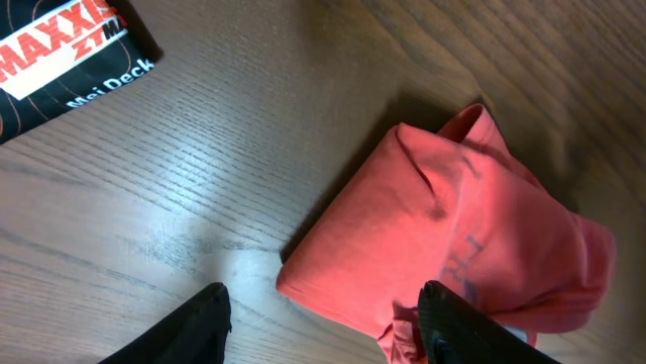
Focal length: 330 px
**How much farther from the viewer is the point at (x=279, y=313) than the point at (x=147, y=91)? Answer in a sentence.**
Seen from the camera, the point at (x=279, y=313) lies further off than the point at (x=147, y=91) by about 89 millimeters.

**the depth at the red shirt located at (x=443, y=233)? Answer in a sentence.**
Measured from the camera, the red shirt located at (x=443, y=233) is 232 millimeters away.

**how far apart the red shirt located at (x=443, y=233) and the point at (x=378, y=145)
Answer in a sentence.**
From the red shirt located at (x=443, y=233) to the point at (x=378, y=145) it is 82 millimeters.

**Give me the direct distance from the point at (x=601, y=80) to the point at (x=147, y=91). Answer in a sentence.**
A string stretched from the point at (x=601, y=80) to the point at (x=147, y=91) would measure 351 millimeters.

**What's the depth of the point at (x=112, y=137) in this frame? Answer in a sentence.**
The camera is separated from the point at (x=112, y=137) by 224 millimeters.

**What is the Euclidean distance between the point at (x=112, y=137) and the point at (x=341, y=268)? Answer in a sentence.**
The vector from the point at (x=112, y=137) to the point at (x=341, y=268) has a length of 186 millimeters.

**Give me the depth of the point at (x=44, y=217). Answer in a sentence.**
The point at (x=44, y=217) appears at a camera distance of 238 millimeters.

**Measure the point at (x=279, y=313) to the point at (x=44, y=217), straight line. Reply in plain English.**
Straight-line distance, the point at (x=279, y=313) to the point at (x=44, y=217): 201 millimeters.

